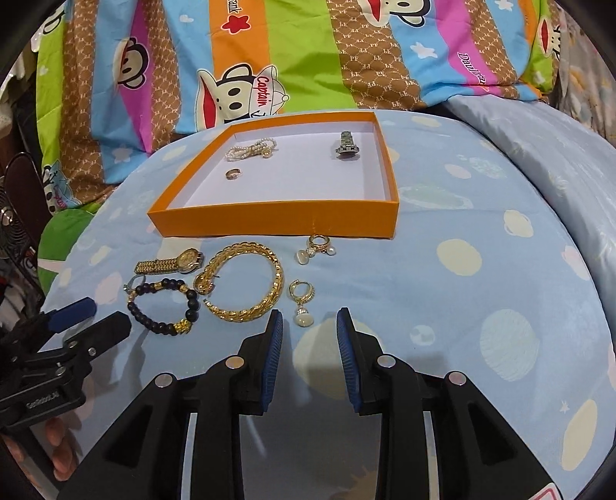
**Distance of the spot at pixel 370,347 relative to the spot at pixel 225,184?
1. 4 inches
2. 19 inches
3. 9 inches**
3

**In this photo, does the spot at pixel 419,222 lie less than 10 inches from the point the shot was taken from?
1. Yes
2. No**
1

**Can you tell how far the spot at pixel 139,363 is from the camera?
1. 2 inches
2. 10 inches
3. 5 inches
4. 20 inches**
3

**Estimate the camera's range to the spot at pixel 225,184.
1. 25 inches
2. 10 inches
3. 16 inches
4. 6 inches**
2

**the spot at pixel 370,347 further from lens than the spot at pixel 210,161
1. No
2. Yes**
1

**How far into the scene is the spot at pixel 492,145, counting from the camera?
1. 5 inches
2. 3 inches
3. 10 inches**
3

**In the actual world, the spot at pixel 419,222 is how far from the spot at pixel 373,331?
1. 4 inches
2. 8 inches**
1

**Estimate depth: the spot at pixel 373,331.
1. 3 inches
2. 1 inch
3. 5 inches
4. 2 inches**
3

